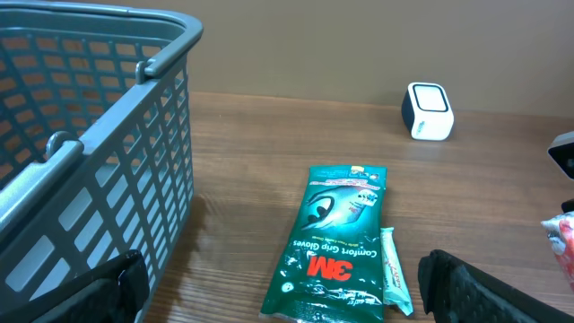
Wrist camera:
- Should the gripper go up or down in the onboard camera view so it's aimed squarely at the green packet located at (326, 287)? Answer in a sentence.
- In the wrist camera frame, the gripper points at the green packet located at (326, 287) by going down.
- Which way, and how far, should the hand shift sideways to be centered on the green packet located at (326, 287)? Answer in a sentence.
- The horizontal offset in the image from the tool tip to the green packet located at (326, 287) is 4.6cm to the right.
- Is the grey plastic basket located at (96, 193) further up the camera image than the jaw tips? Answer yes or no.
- Yes.
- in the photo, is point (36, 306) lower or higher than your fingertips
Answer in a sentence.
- Point (36, 306) is lower in the photo.
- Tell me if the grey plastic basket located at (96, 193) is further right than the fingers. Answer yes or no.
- no
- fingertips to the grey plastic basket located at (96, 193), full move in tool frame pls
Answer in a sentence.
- The gripper should go 13.0cm to the left, 3.3cm down and 9.6cm forward.
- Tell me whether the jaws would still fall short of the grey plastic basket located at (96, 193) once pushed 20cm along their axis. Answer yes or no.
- no
